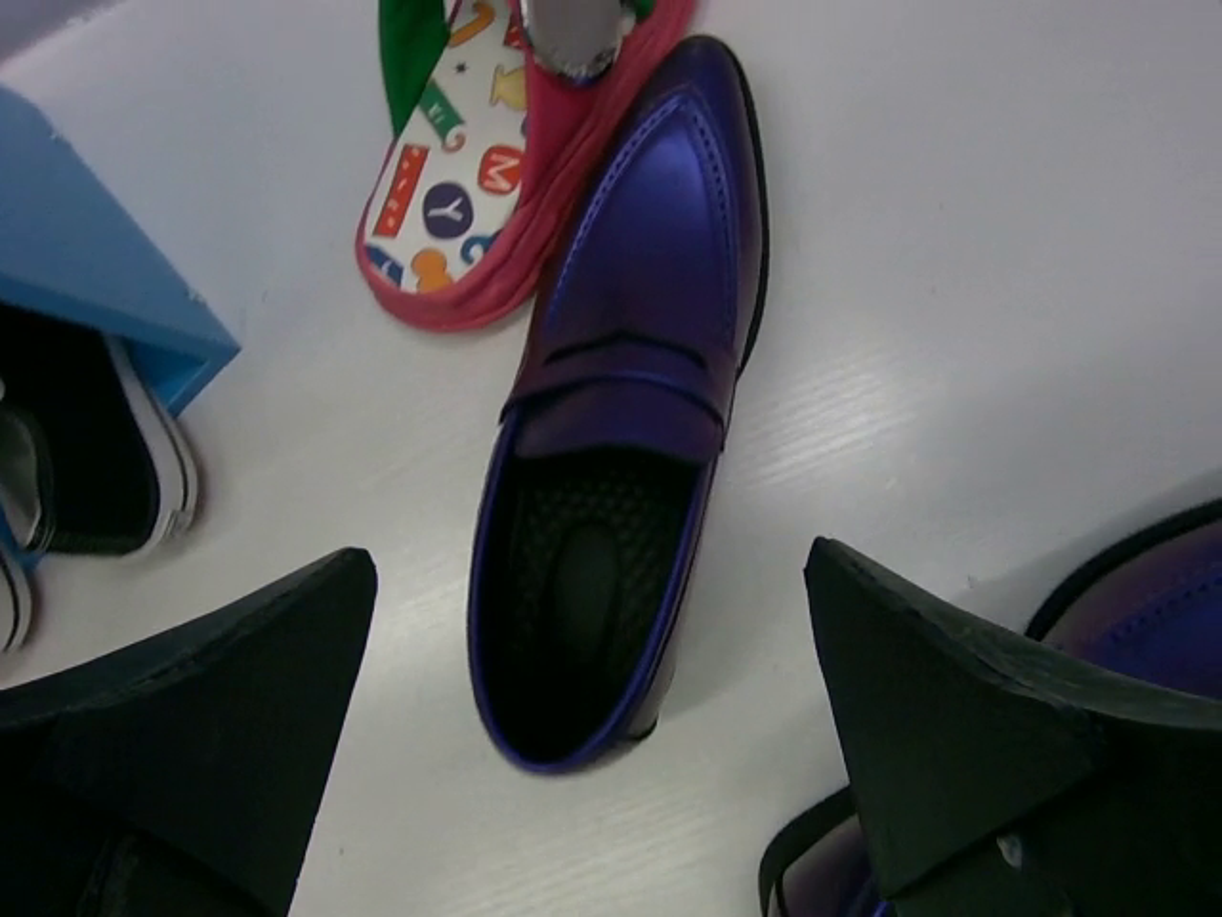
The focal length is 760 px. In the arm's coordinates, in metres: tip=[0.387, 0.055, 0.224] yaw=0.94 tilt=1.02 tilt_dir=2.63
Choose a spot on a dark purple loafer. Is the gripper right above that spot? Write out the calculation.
Dark purple loafer: at (629, 381)
Going straight down, the gripper lands at: (661, 563)
Error right in the image: about -0.010 m
Error up in the image: about 0.062 m
Image right, in the arm's axes = (cos(yaw), sin(yaw)) = (cos(0.94), sin(0.94)) = (0.590, 0.808)
Image up, in the arm's axes = (-sin(yaw), cos(yaw)) = (-0.808, 0.590)
Move = error right * image right + error up * image up = -0.010 * (0.590, 0.808) + 0.062 * (-0.808, 0.590) = (-0.056, 0.028) m
New position = tip + move = (0.387, 0.055) + (-0.056, 0.028) = (0.331, 0.083) m
Length of the move = sqrt((-0.056)^2 + 0.028^2) = 0.063 m
Lined up (within 0.02 m)? 0.063 >= 0.02, so no
